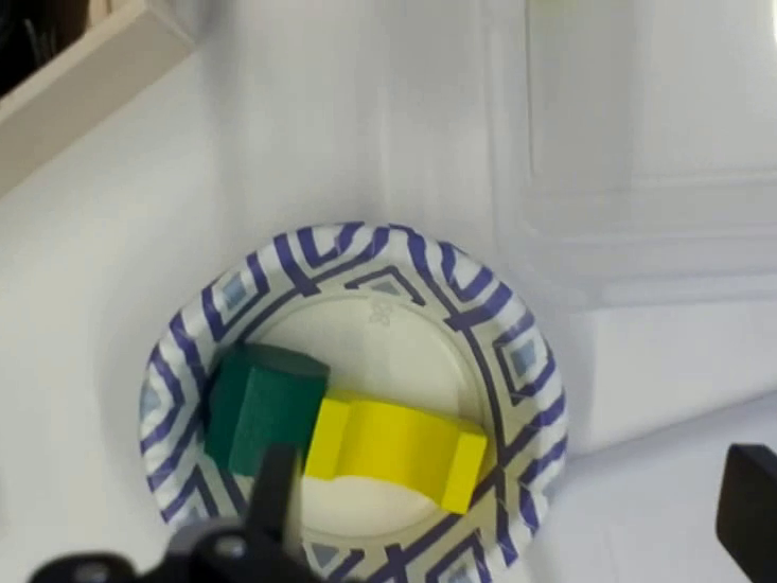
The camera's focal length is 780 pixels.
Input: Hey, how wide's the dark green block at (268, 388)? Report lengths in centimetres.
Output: 4 cm
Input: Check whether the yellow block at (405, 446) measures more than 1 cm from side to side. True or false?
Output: true
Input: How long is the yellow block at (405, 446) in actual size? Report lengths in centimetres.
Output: 6 cm
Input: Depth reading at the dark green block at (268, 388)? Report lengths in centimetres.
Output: 27 cm
